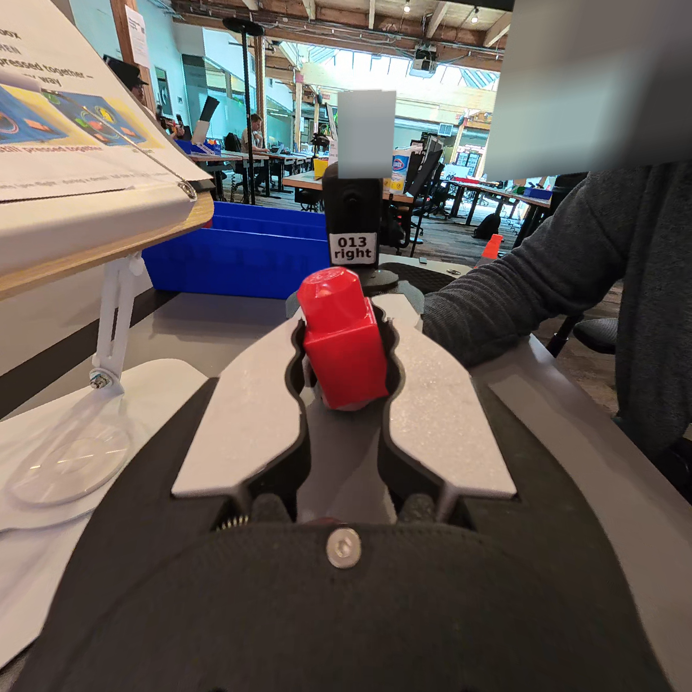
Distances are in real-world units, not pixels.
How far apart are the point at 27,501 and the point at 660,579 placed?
0.409 m

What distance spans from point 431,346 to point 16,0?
306mm

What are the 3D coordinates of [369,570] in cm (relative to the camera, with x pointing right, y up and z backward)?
(0.4, -3.6, -4.7)

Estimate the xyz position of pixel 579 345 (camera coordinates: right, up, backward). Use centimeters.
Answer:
(170.9, 0.4, -213.0)

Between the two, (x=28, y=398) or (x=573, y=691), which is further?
(x=28, y=398)

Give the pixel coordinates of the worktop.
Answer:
(209, 329)

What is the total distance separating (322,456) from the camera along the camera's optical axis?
9.47 inches

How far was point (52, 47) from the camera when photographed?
0.574 feet

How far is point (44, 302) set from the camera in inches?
15.01

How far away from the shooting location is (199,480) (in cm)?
6.3

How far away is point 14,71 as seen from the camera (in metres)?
0.150

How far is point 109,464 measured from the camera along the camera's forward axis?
0.662 ft

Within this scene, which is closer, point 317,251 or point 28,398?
point 28,398

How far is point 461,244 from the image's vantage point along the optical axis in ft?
14.514

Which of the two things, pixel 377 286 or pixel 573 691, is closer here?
pixel 573 691

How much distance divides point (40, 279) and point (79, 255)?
0.066 feet

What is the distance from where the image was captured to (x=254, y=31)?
2967mm

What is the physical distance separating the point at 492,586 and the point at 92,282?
585mm
